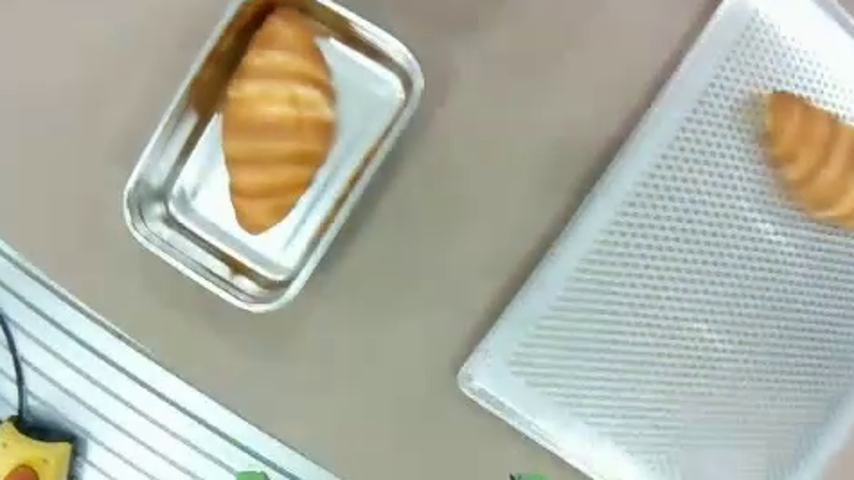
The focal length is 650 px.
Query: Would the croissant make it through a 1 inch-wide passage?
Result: no
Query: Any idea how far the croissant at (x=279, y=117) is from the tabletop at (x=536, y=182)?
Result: 6.8 inches
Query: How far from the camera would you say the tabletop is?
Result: 16.7 inches
